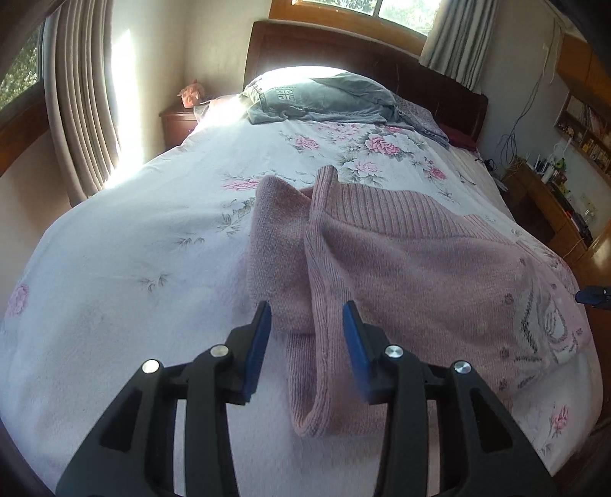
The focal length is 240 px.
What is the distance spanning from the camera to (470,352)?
17.0cm

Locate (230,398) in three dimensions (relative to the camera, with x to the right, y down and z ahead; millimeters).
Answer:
(-25, 49, 64)

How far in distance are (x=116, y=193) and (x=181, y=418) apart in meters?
0.41

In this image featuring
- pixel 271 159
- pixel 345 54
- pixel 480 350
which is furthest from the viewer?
pixel 345 54

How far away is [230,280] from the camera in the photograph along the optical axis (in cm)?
22.8

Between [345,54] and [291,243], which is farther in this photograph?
[345,54]

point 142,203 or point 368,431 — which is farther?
point 142,203

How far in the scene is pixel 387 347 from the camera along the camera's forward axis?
3.11 inches

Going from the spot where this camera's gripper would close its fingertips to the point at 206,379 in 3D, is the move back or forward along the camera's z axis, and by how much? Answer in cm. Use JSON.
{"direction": "back", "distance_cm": 7.0}

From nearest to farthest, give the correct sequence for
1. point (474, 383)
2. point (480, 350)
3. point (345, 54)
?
point (474, 383)
point (480, 350)
point (345, 54)

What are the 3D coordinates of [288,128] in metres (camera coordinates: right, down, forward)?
(-0.071, -0.459, 0.792)

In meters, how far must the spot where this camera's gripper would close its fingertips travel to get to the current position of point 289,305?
0.04

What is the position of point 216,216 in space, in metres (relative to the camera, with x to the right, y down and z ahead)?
(-0.124, -0.047, 0.302)

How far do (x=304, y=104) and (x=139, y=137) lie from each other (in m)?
1.01

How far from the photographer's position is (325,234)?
0.20 m

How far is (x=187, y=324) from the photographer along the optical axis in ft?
0.62

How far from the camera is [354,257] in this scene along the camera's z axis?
0.20 meters

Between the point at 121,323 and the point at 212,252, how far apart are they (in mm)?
133

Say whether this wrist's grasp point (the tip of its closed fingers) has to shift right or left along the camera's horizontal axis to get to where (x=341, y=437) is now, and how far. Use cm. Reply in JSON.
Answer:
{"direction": "right", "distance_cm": 2.3}

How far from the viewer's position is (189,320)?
0.19 meters

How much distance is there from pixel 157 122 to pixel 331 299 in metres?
1.69

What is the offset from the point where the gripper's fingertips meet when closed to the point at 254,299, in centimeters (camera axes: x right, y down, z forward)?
(-4.0, 0.2, 4.3)

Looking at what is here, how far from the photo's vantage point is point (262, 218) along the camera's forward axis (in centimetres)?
20.4

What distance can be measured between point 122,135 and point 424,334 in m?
1.29

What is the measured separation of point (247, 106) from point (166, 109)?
887mm

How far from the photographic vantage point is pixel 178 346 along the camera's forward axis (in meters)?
0.17

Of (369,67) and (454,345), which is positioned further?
(369,67)
